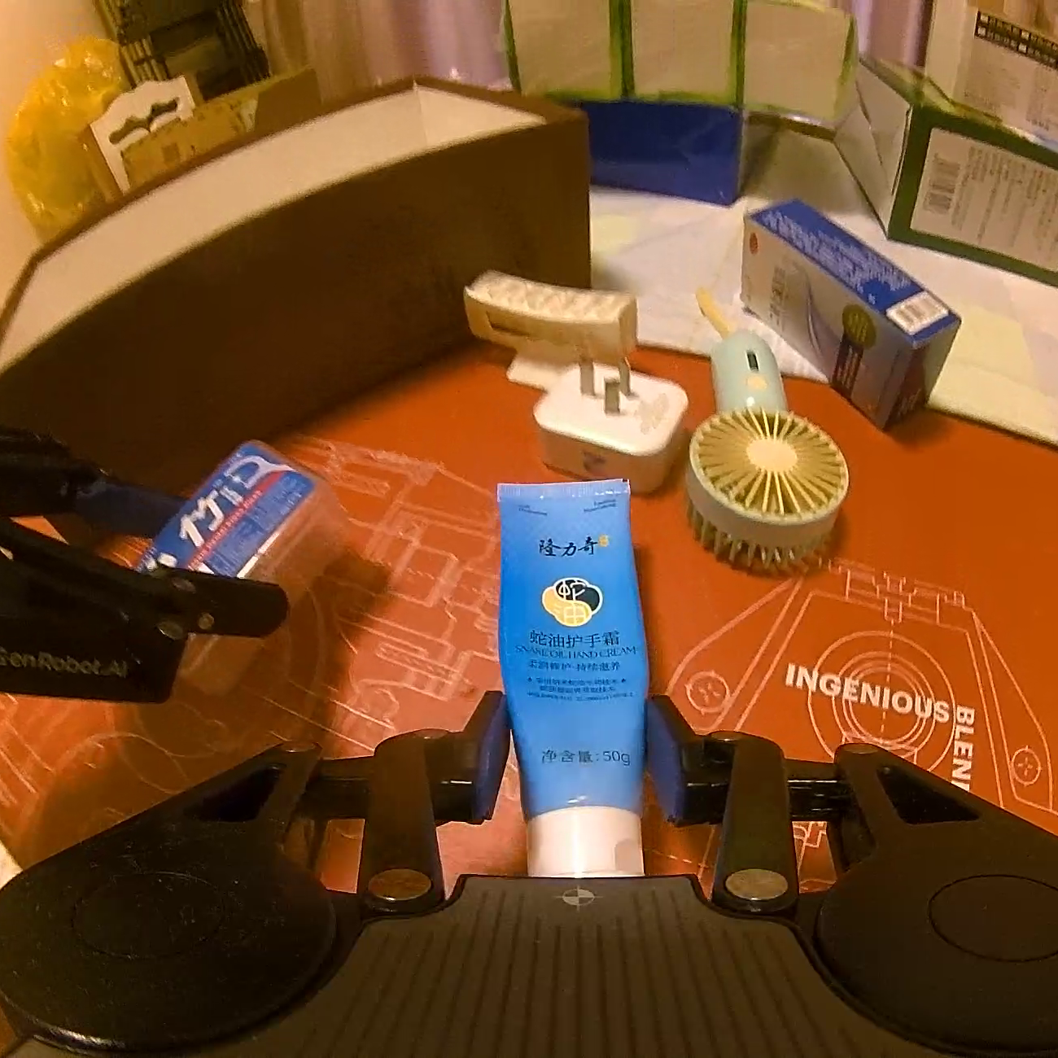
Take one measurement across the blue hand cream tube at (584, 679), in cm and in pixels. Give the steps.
Physical span ≈ 3.5 cm
Edge pixels: (504, 682), (648, 677)
Apparent span = √((648 - 504)² + (682 - 677)²) = 144 px
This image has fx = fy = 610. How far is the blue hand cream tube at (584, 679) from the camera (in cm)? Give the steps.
Distance = focal length × physical span / apparent span = 610 × 3.5 / 144 = 14.8 cm
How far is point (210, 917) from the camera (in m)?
0.04
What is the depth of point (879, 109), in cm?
36.2
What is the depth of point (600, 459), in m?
0.24
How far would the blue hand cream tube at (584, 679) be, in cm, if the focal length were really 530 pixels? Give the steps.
Distance = focal length × physical span / apparent span = 530 × 3.5 / 144 = 12.9 cm
